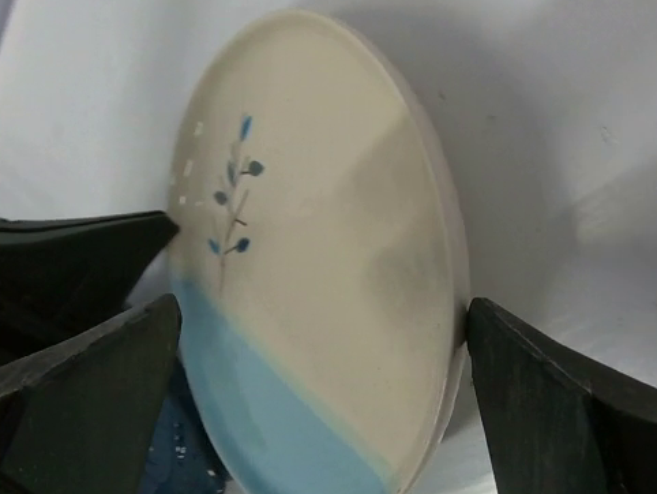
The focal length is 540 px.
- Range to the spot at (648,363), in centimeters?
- 15.4 centimeters
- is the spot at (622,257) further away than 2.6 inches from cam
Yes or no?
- Yes
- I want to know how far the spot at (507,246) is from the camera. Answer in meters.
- 0.181 meters
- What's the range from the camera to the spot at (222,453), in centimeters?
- 26.0 centimeters
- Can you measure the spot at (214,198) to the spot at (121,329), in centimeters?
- 15.8 centimeters
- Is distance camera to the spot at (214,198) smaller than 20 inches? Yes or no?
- Yes
